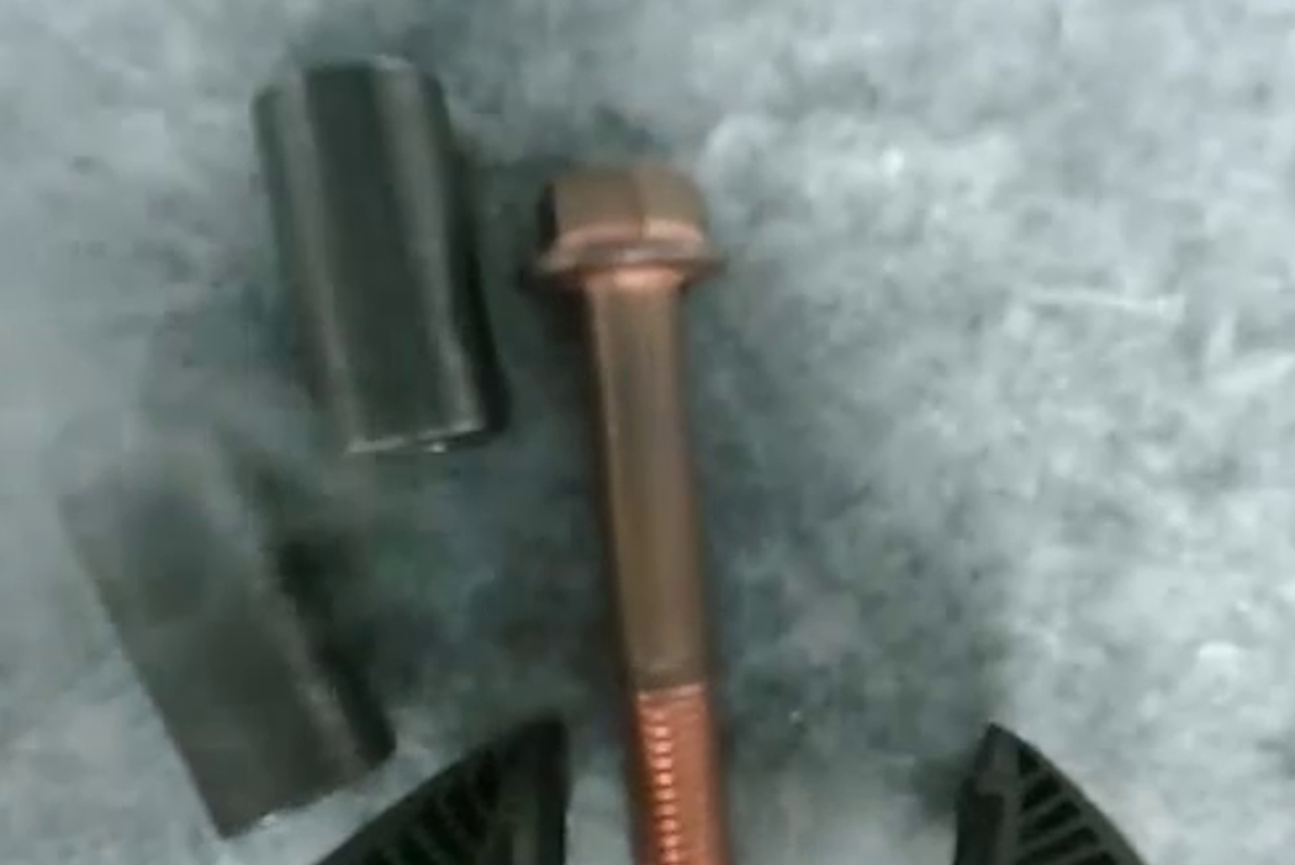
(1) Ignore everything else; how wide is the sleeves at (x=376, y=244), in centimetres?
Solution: 1.8
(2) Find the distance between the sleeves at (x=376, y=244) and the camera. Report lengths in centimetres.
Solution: 10.5
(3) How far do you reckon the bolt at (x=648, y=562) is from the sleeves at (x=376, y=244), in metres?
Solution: 0.037
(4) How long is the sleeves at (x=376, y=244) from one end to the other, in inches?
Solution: 1.3
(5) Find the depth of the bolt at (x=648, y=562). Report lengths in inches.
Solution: 4.3
